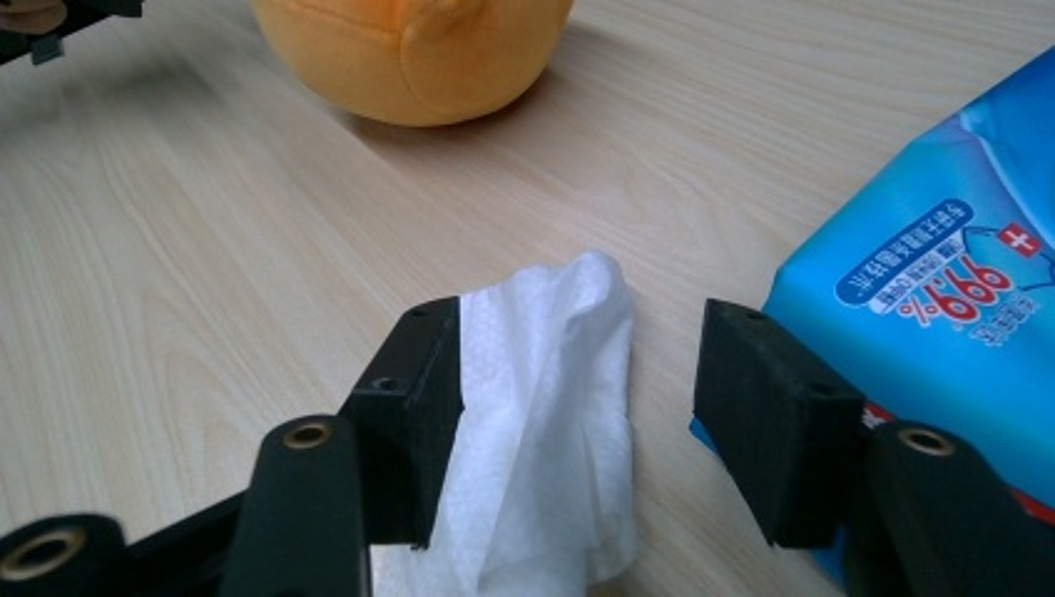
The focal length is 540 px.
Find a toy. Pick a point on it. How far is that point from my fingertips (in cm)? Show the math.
Where the fingertips would meet: pixel (570, 329), depth: about 11.2 cm
Toy: pixel (419, 63), depth: about 20.6 cm
Forward = object depth - fingertip depth = 20.6 - 11.2 = 9.4 cm
Right of the fingertips: about -5.0 cm
Down from the fingertips: about -9.6 cm
Distance = sqrt(forward^2 + right^2 + down^2) = sqrt(9.4^2 + (-5.0)^2 + (-9.6)^2) = 14.3 cm
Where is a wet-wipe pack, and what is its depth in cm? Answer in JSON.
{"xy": [914, 292], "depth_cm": 9.7}
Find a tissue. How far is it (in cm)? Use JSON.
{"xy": [533, 533], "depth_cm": 12.4}
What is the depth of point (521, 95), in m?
0.269
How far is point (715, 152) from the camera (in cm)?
22.0
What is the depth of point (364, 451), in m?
0.073
